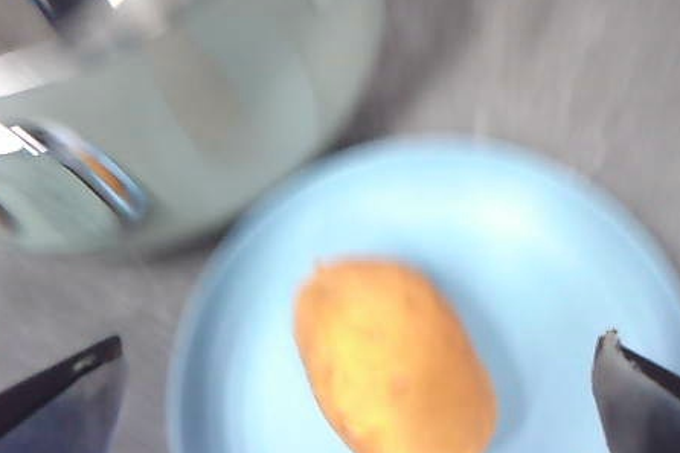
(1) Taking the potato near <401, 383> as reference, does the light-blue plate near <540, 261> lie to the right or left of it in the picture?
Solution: right
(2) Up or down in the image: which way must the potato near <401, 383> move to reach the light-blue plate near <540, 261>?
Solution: up
